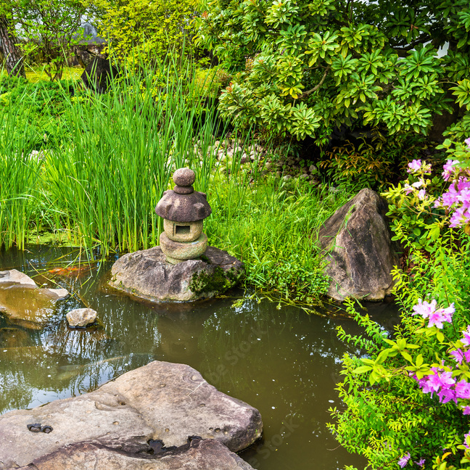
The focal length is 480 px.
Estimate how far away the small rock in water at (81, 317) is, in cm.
336.5
